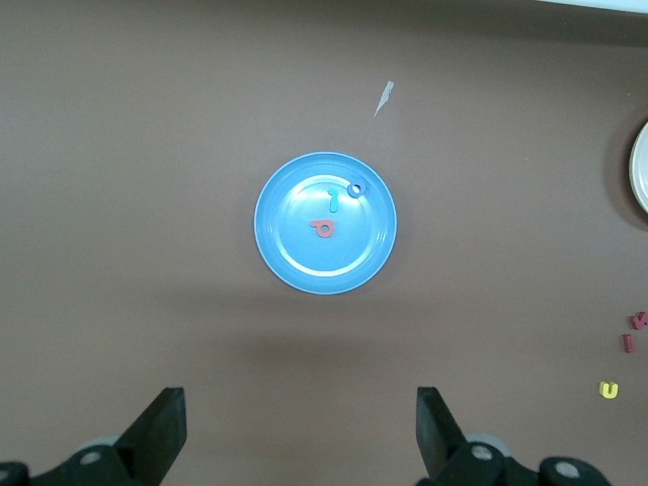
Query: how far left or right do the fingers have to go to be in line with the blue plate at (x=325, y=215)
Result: 0.007 m to the right.
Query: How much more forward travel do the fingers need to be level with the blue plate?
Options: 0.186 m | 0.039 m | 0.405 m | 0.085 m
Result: 0.405 m
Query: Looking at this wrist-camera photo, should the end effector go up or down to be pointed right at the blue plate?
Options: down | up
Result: up
